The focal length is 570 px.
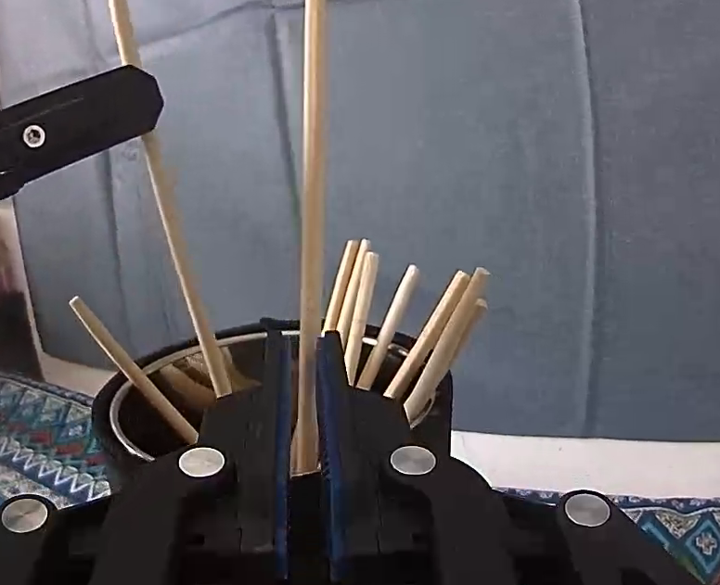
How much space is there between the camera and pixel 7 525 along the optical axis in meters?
0.064

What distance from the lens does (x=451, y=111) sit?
341 millimetres

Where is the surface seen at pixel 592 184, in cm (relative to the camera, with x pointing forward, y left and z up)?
(32.1, -14.2, 6.0)

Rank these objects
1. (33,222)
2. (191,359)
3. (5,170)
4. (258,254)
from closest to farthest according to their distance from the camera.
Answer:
(5,170), (191,359), (258,254), (33,222)

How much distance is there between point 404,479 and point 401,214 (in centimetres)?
30.6

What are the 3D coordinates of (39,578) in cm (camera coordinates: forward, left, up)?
(5.9, 3.9, -3.9)

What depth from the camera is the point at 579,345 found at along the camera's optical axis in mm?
356

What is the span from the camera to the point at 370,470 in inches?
3.40

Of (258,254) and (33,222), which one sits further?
(33,222)

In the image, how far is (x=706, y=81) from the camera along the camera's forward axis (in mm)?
273

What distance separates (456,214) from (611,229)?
0.101 meters

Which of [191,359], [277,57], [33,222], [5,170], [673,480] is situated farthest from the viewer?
[33,222]

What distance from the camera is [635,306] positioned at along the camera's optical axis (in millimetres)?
332

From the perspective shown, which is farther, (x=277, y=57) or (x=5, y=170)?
(x=277, y=57)

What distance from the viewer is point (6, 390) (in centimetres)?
49.7

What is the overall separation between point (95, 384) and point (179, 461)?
1.791ft

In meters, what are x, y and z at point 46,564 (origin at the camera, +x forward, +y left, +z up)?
(0.062, 0.040, -0.038)

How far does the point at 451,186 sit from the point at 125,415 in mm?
256

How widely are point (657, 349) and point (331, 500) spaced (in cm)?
32.1

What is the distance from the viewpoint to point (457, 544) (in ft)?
0.223

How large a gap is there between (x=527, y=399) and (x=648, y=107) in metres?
0.206

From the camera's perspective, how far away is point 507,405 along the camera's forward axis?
0.390m
